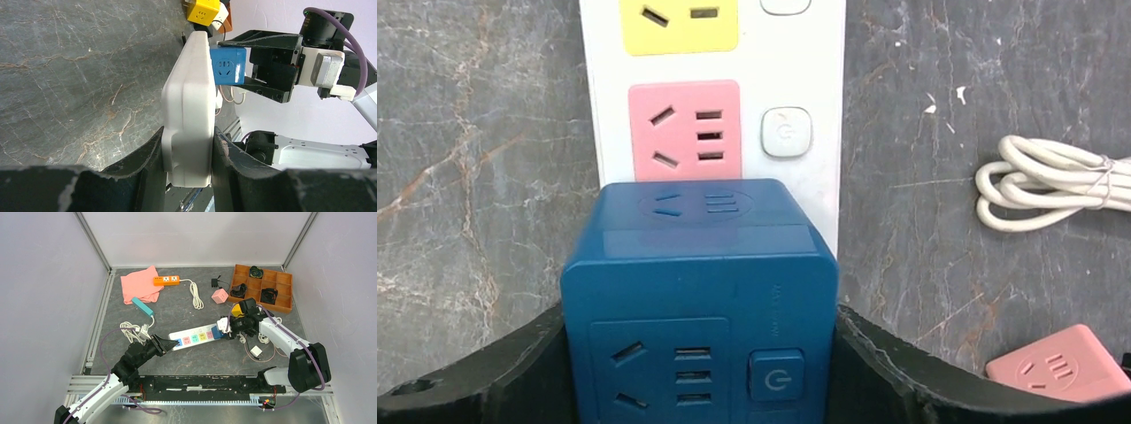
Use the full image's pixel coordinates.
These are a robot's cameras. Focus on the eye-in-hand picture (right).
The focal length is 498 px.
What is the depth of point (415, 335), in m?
0.207
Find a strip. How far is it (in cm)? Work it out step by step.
Position in the image: (718, 63)
Edge pixels: (591, 106), (842, 106)
Size in pixels = 842 - 591 = 251 px
True size ~ 7.9 cm
Depth = focal length * true size / size in pixels = 498 * 7.9 / 251 = 15.7 cm
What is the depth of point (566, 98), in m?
0.225
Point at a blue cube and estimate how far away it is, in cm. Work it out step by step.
Position in the image: (700, 328)
Edge pixels: (566, 330), (834, 323)
Size in pixels = sqrt((834 - 566)**2 + (330 - 323)**2) = 268 px
True size ~ 5.7 cm
Depth = focal length * true size / size in pixels = 498 * 5.7 / 268 = 10.6 cm
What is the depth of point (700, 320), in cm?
10.4
